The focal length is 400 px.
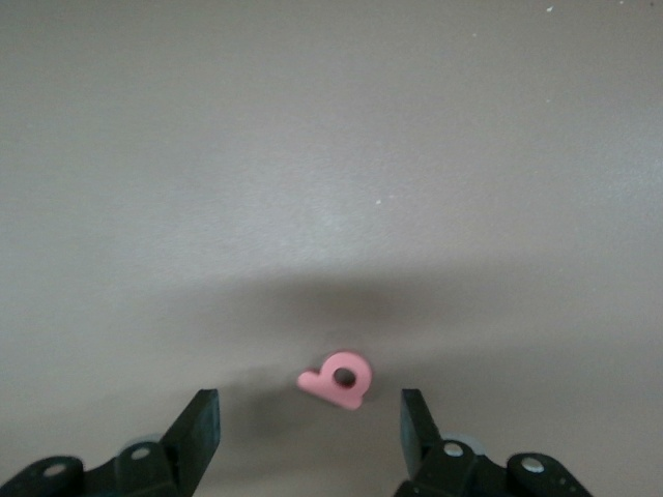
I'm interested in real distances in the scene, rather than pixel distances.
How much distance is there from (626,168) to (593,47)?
0.215ft

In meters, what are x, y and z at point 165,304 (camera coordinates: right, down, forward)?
(-0.085, 0.026, 0.201)

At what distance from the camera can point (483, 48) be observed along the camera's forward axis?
0.20 meters

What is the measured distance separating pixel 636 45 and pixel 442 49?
0.10 m

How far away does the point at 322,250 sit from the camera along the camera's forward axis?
20.4 centimetres

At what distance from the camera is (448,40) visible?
0.20 m

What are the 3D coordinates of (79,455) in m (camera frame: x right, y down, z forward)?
(-0.128, 0.101, 0.200)

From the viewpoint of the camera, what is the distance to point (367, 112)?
20.4 cm

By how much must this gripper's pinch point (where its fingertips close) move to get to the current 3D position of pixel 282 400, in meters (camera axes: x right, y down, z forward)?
(-0.016, 0.012, 0.039)

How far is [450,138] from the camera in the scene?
0.673 feet

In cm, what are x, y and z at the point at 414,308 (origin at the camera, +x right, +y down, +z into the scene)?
(4.1, 2.8, 20.5)

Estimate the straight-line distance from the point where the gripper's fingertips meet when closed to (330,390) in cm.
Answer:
3.4

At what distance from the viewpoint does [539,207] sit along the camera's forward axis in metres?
0.21

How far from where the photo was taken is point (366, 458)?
204mm

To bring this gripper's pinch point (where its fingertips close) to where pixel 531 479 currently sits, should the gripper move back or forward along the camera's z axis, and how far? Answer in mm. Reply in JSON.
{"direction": "back", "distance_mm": 68}

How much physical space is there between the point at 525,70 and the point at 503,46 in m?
0.02

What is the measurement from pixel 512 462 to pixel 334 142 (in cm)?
15.6

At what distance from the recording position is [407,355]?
0.672 ft

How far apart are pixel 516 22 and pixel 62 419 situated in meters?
0.31

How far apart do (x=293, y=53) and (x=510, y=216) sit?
0.14 meters

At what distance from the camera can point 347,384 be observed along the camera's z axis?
203mm

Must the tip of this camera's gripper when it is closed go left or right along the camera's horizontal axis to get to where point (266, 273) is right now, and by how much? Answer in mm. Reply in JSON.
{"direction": "left", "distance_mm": 24}
